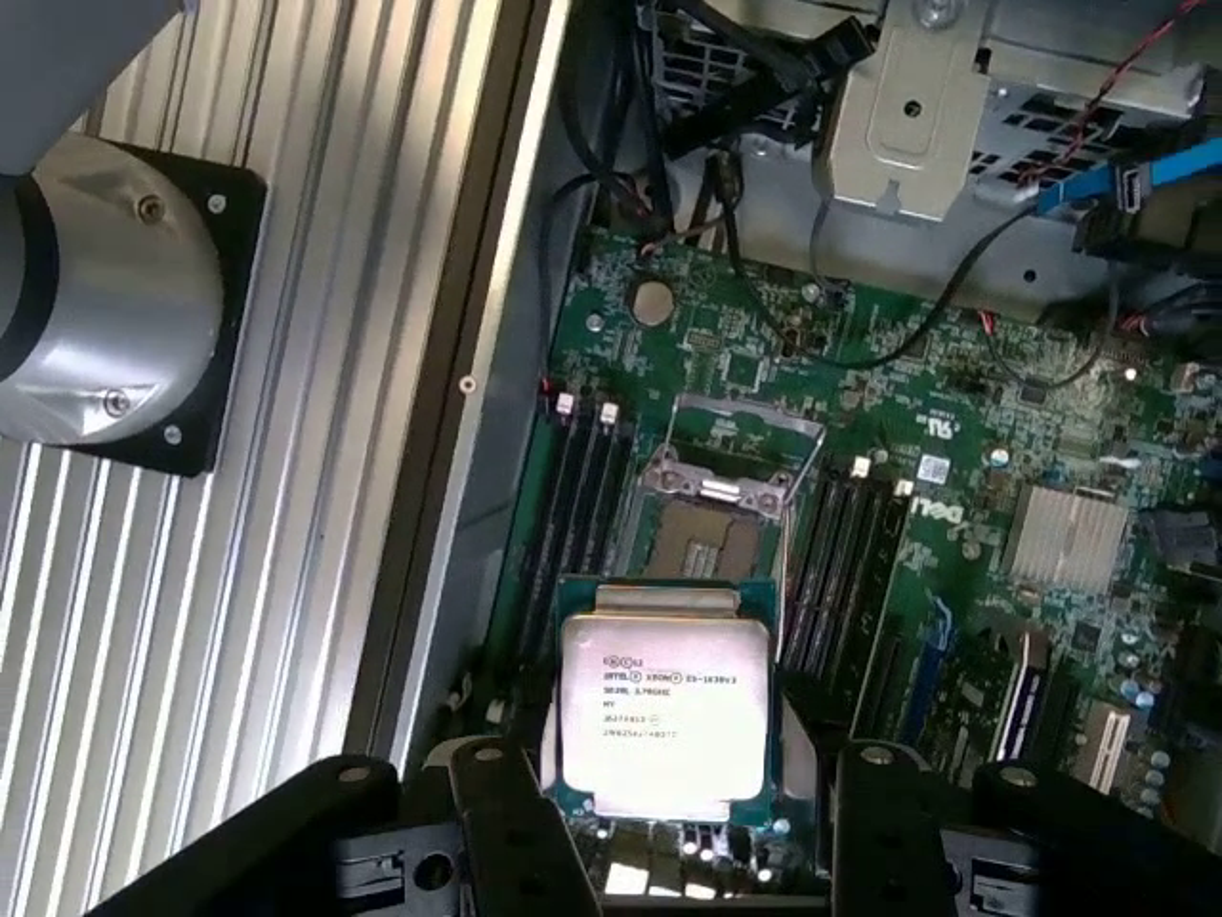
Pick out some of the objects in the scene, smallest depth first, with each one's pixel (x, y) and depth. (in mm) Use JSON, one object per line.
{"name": "blue cable", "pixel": [1127, 186], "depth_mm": 224}
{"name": "silver heatsink", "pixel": [1060, 539], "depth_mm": 336}
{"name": "green computer motherboard", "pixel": [938, 425], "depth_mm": 348}
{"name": "black RAM module", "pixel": [835, 614], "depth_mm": 353}

